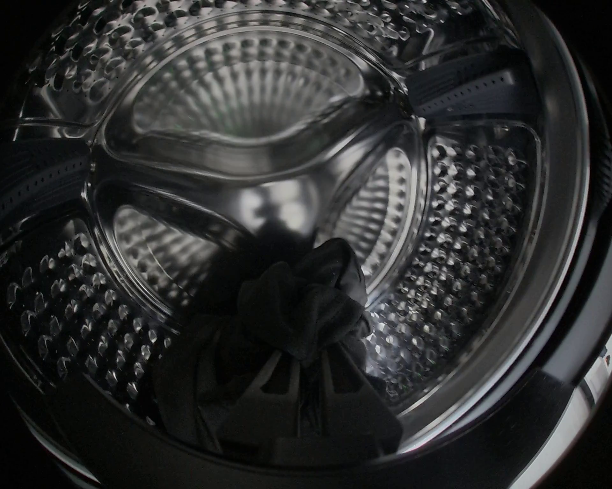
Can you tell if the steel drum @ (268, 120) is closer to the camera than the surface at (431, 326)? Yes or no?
yes
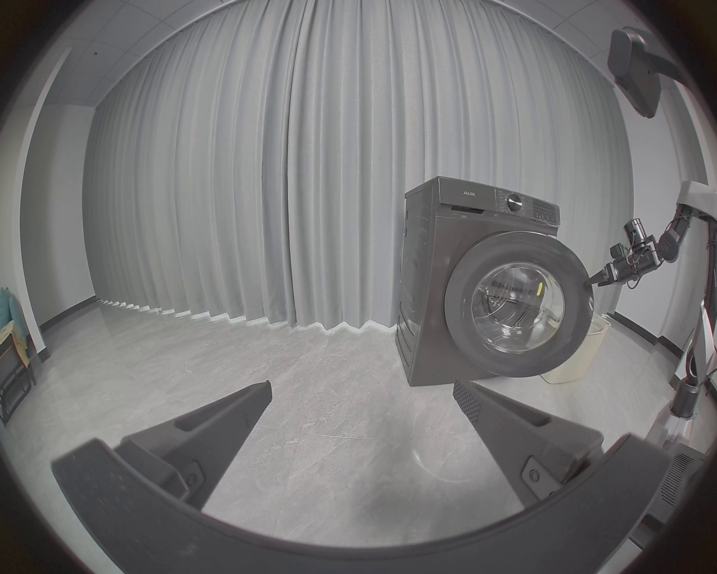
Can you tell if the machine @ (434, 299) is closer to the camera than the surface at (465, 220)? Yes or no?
no
